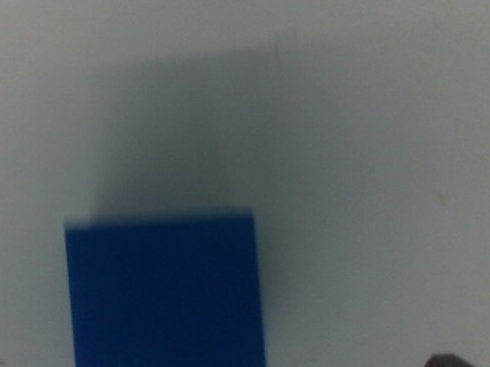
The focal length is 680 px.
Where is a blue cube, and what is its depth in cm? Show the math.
Position in the image: (166, 317)
Edges: (72, 323), (260, 308)
Span in pixels = √((260 − 72)² + (323 − 308)²) = 189 px
Actual span ≈ 5.1 cm
Depth = focal length × actual span / span in pixels = 680 × 5.1 / 189 = 18.3 cm
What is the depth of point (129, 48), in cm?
22.4
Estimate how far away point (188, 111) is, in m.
0.224
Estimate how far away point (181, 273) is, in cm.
18.4
